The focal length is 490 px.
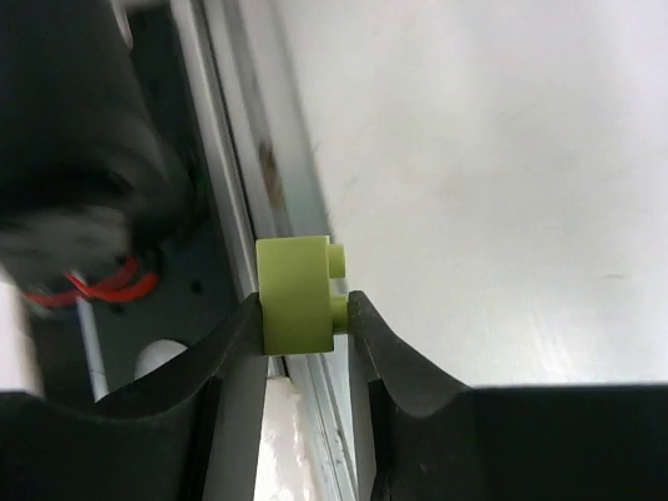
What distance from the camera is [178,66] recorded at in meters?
0.246

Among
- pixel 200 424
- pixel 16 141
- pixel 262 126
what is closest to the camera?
pixel 200 424

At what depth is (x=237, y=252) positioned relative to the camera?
0.236 m

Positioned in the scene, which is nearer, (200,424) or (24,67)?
(200,424)

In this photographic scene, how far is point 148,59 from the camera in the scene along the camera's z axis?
24.9 cm

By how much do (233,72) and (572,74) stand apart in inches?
6.50

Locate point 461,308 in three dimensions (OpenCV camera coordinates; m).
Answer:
(0.058, 0.026, 0.226)

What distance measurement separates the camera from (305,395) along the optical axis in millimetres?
232

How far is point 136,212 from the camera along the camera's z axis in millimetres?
152

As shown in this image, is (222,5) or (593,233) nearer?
(593,233)

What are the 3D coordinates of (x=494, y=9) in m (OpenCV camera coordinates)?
(0.078, -0.117, 0.236)

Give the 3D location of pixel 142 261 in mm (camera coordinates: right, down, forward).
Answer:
(-93, 5, 237)

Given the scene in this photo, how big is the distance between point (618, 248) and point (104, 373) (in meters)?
0.247

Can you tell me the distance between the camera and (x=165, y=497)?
58mm

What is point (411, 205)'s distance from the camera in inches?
9.16

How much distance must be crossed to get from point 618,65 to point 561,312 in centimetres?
11.8

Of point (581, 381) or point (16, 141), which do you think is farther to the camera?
point (581, 381)

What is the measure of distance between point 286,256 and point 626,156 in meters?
0.174

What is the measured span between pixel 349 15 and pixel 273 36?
40mm

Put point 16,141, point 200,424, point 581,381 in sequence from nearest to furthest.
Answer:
point 200,424 → point 16,141 → point 581,381

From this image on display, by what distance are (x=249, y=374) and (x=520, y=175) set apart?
0.172 metres

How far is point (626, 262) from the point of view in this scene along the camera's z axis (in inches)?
8.67

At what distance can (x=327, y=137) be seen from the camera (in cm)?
23.9
